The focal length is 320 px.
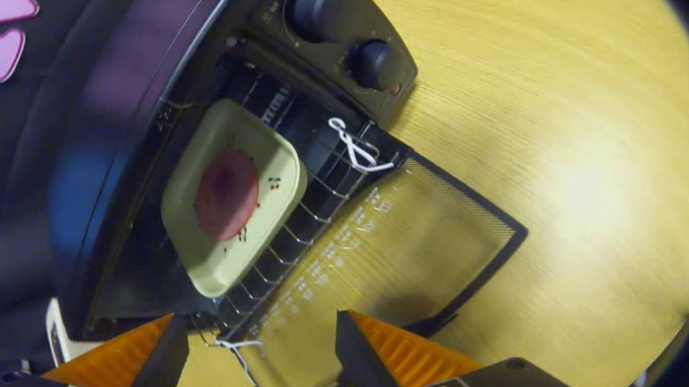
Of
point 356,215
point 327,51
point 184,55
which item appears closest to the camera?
point 184,55

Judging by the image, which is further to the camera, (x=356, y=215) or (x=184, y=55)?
(x=356, y=215)

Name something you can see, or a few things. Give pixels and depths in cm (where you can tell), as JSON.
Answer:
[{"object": "wooden desk", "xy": [581, 149]}, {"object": "toaster oven", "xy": [167, 119], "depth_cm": 12.5}]

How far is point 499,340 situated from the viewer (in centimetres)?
20.6

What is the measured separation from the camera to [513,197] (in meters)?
0.224

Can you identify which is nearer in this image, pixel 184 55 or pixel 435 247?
pixel 184 55

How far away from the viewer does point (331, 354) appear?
26.5cm

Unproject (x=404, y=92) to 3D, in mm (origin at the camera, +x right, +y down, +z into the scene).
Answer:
(53, -93, 251)

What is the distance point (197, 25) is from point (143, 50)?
0.204ft

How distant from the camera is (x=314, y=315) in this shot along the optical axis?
0.284 meters

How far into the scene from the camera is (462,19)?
254 millimetres

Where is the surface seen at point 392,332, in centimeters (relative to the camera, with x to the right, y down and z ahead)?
(2.4, 6.7, 12.6)

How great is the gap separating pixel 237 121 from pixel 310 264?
16.3 centimetres

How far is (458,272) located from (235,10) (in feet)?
0.789

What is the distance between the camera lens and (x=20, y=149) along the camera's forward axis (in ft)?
1.270

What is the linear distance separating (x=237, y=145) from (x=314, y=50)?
0.388 ft

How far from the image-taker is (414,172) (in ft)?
0.872

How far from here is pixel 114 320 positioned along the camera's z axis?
0.194m
